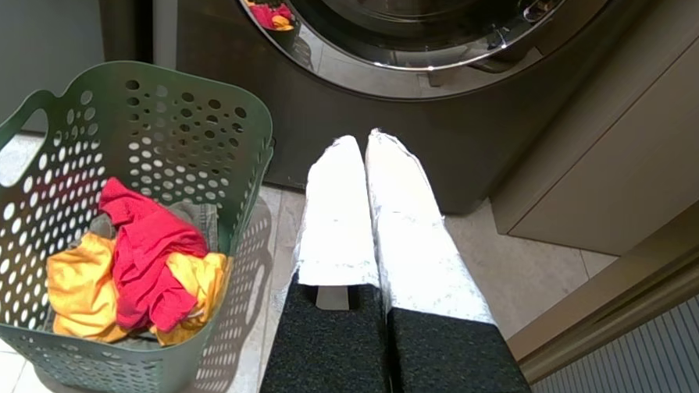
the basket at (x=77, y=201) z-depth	70.2 centimeters.
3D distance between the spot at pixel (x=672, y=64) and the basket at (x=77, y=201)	87.5 centimeters.
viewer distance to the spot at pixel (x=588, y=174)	92.0 centimeters.
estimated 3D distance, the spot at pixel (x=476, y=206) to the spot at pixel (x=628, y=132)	31.0 centimeters.
